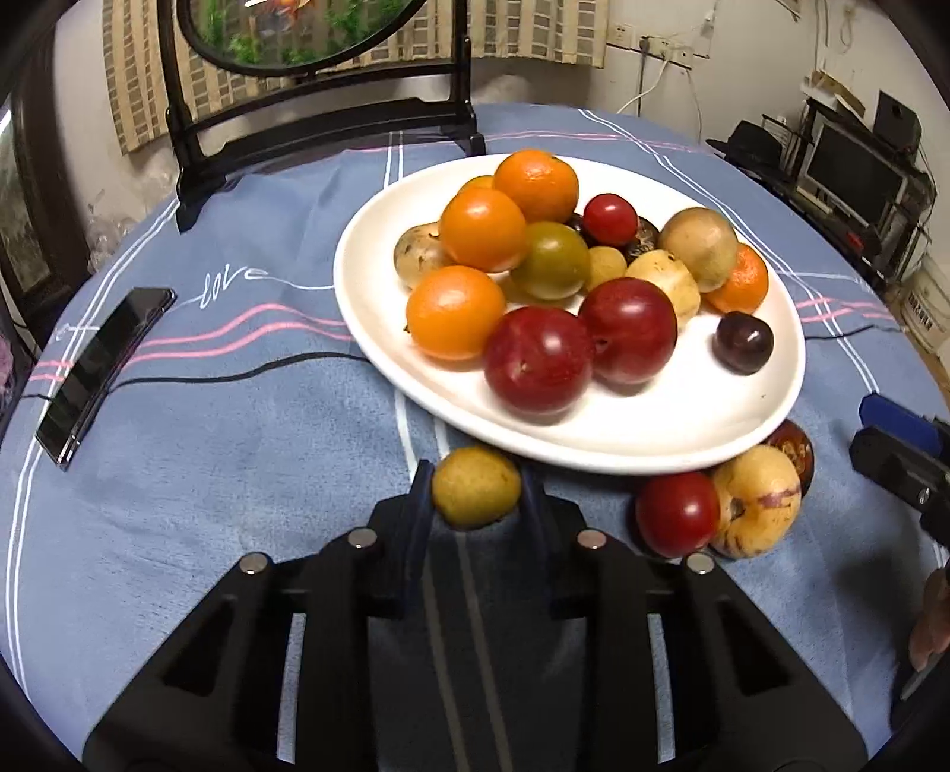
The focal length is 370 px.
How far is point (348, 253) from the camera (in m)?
0.16
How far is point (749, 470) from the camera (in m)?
0.09
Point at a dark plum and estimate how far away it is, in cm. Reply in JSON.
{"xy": [744, 343], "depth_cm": 13.5}
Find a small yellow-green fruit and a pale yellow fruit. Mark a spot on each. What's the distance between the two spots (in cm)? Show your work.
Small yellow-green fruit: pixel (475, 487), depth ≈ 10.6 cm
Pale yellow fruit: pixel (757, 502), depth ≈ 8.6 cm
Difference in the image plane ≈ 9.1 cm
Depth difference = 10.6 - 8.6 = 2.0 cm
Straight-line distance = sqrt(difference in the image plane^2 + depth difference^2) = sqrt(9.1^2 + 2.0^2) = 9.3 cm
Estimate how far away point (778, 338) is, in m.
0.14
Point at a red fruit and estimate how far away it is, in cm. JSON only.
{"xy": [677, 514], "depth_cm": 9.3}
